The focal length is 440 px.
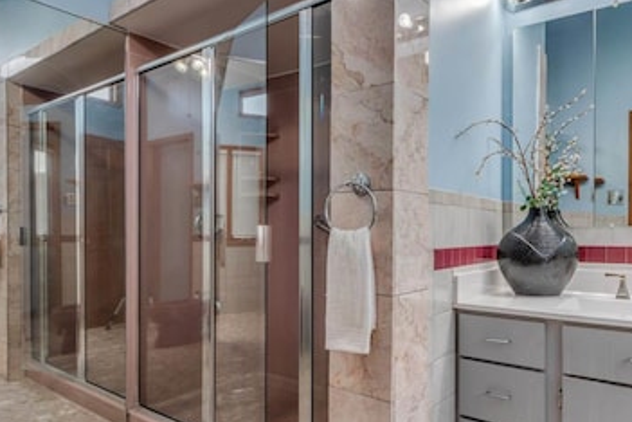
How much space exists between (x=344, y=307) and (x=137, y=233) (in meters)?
1.63

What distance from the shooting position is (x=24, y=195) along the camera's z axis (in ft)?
8.39

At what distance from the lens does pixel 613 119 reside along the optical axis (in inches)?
71.1

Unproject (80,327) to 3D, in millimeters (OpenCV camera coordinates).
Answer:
(-1398, 724, 2894)

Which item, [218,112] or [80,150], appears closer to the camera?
[218,112]

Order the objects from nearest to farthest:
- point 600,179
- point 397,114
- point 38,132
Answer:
point 397,114, point 600,179, point 38,132

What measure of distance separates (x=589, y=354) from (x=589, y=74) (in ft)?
4.27

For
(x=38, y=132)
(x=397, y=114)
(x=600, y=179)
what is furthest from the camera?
(x=38, y=132)

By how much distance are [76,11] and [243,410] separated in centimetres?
206

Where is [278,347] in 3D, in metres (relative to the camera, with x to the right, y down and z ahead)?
(-0.15, 0.62, 1.99)

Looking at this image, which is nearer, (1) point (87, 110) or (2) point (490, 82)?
(2) point (490, 82)

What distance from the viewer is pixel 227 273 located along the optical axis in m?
2.15

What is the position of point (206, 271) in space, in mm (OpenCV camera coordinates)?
(-528, 315, 2308)

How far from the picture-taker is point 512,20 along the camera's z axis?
2129mm

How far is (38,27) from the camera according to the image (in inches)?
93.3

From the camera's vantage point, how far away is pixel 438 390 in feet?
4.79

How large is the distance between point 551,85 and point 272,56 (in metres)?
1.30

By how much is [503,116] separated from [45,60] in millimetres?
2350

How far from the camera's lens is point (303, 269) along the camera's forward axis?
1.88 m

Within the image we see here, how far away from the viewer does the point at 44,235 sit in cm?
281

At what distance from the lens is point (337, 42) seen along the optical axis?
4.70 feet

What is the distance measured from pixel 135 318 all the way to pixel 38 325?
2.06 ft

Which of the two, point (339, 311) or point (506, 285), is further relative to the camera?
point (506, 285)
